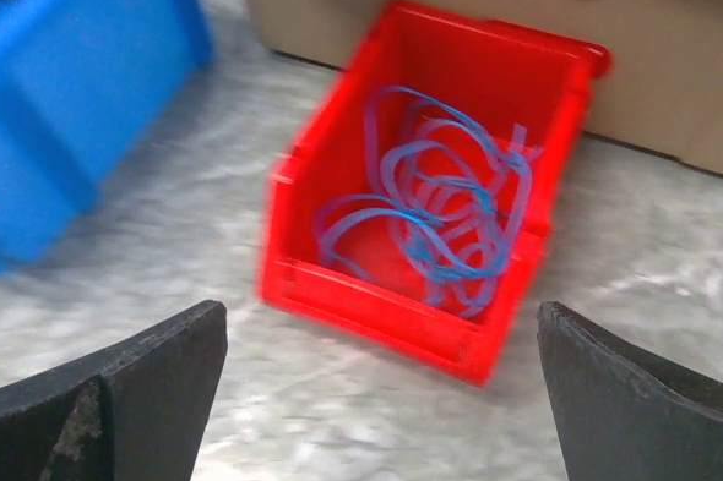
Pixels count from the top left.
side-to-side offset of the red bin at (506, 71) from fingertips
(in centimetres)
Right by 6.7 cm
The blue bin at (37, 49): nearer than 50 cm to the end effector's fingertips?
Yes
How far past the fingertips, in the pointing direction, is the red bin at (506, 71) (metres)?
Approx. 0.192 m
